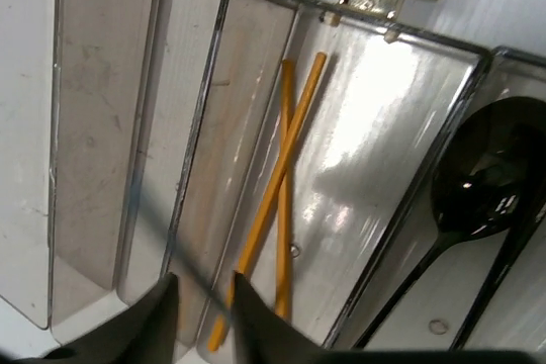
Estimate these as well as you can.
The black spoon near [486, 162] lies roughly 118 millimetres from the fingertips.
